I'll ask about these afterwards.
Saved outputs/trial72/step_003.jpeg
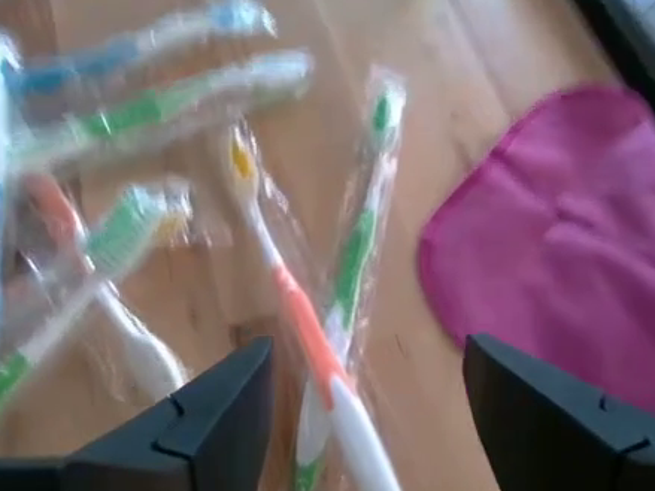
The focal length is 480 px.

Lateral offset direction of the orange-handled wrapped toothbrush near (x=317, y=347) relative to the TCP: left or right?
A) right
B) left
B
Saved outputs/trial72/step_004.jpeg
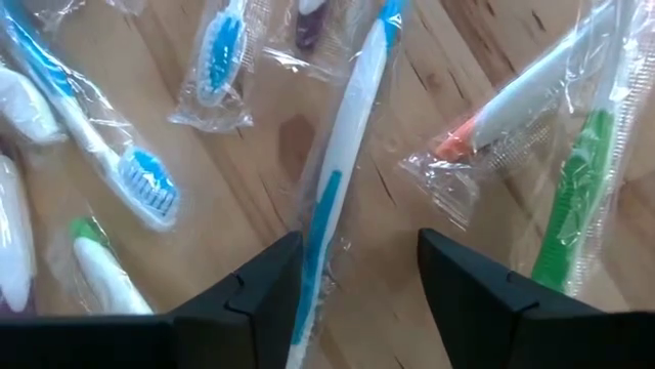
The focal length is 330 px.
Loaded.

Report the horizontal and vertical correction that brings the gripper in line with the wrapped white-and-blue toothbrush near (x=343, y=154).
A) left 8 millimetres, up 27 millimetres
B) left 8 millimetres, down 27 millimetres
A
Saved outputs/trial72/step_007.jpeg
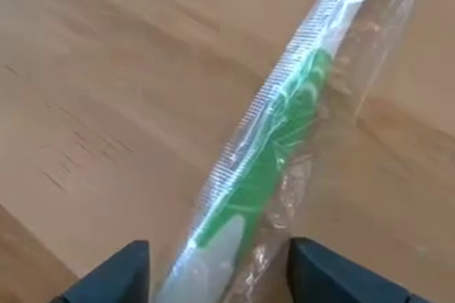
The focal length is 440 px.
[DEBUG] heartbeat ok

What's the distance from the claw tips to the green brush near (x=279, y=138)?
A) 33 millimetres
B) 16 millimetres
A
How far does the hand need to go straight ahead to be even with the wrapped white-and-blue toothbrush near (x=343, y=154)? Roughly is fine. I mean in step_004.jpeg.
6 millimetres
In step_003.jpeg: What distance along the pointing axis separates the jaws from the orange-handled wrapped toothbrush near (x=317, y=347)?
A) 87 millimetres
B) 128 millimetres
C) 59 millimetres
C
